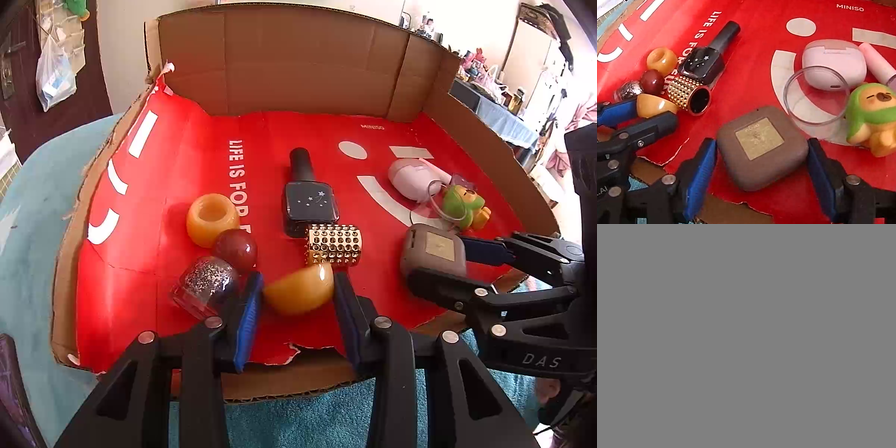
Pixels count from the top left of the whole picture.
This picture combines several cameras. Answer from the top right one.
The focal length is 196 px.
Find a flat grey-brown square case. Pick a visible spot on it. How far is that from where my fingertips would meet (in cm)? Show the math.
Where the fingertips would meet: pixel (761, 146), depth ≈ 12.9 cm
Flat grey-brown square case: pixel (763, 147), depth ≈ 10.7 cm
Forward = object depth − fingertip depth = 10.7 − 12.9 = -2.2 cm
Right of the fingertips ≈ 0.1 cm
Down from the fingertips ≈ -0.6 cm
Distance = √(forward² + right² + down²) = √((-2.2)² + 0.1² + (-0.6)²) = 2.3 cm
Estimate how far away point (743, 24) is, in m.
0.213
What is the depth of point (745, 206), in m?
0.104
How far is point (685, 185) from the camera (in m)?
0.074
